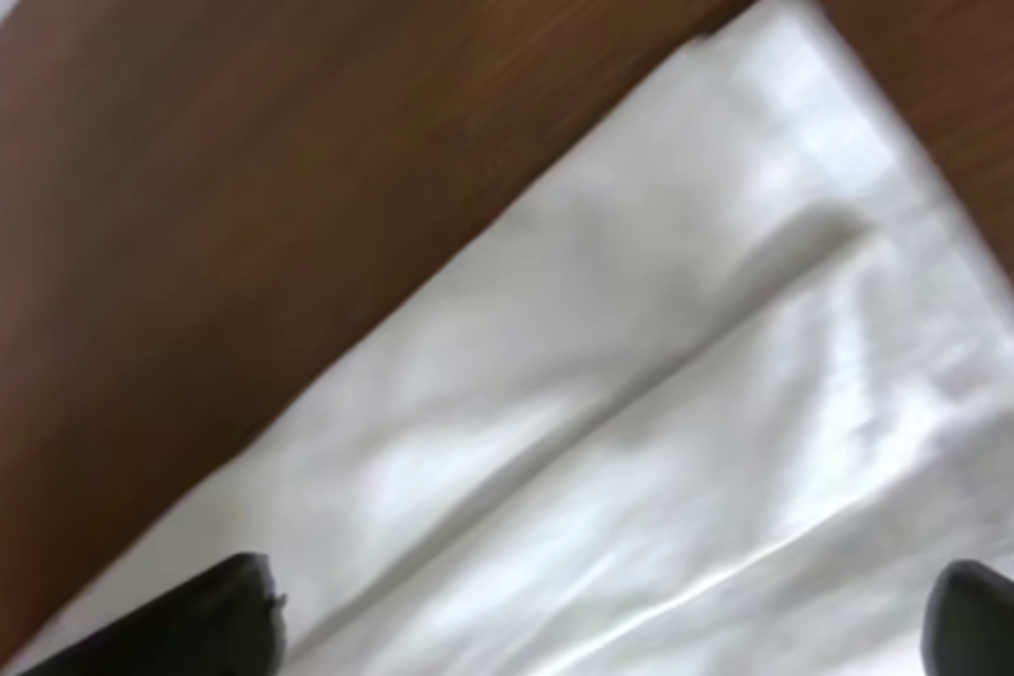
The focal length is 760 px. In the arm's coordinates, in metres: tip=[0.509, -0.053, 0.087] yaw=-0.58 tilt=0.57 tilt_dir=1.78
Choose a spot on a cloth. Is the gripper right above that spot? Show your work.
Cloth: at (613, 503)
Spot straight below the gripper: (767, 451)
Error right in the image: about -0.039 m
Error up in the image: about -0.017 m
Image right, in the arm's axes = (cos(yaw), sin(yaw)) = (cos(-0.58), sin(-0.58)) = (0.836, -0.548)
Image up, in the arm's axes = (-sin(yaw), cos(yaw)) = (0.548, 0.836)
Move = error right * image right + error up * image up = -0.039 * (0.836, -0.548) + (-0.017) * (0.548, 0.836) = (-0.042, 0.007) m
Goal = tip + move = (0.509, -0.053) + (-0.042, 0.007) = (0.467, -0.046) m
Distance to move = sqrt((-0.042)^2 + 0.007^2) = 0.043 m
Lined up (within 0.02 m)? 0.043 >= 0.02, so no
